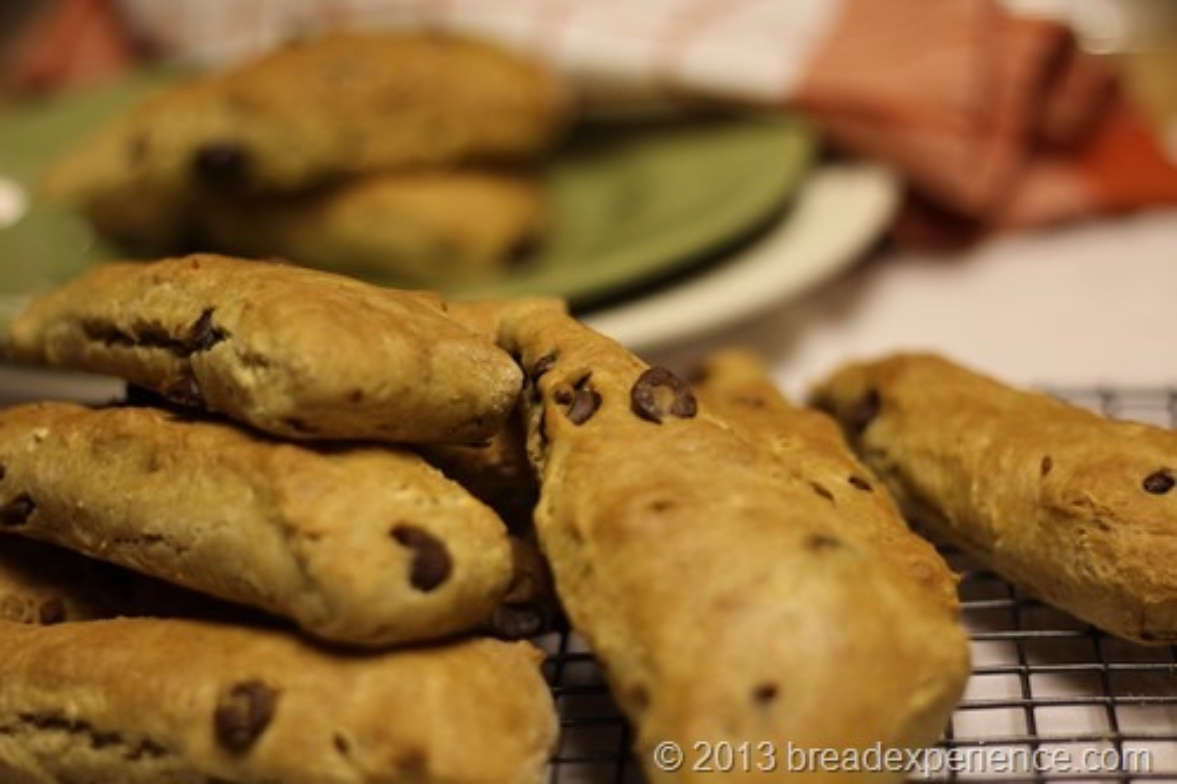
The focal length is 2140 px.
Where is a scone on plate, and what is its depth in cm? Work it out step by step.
Pixel: (330, 151)
Edge pixels: (43, 184), (561, 137)
Span in the image = sqrt((561 - 43)^2 + (184 - 137)^2) = 520 px
Physical span: about 12.3 cm
Depth = focal length * physical span / span in the image = 2140 * 12.3 / 520 = 50.6 cm
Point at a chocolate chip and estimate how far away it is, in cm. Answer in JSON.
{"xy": [243, 714], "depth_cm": 28.4}
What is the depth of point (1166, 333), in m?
0.48
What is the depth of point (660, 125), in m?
0.58
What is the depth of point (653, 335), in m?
0.45
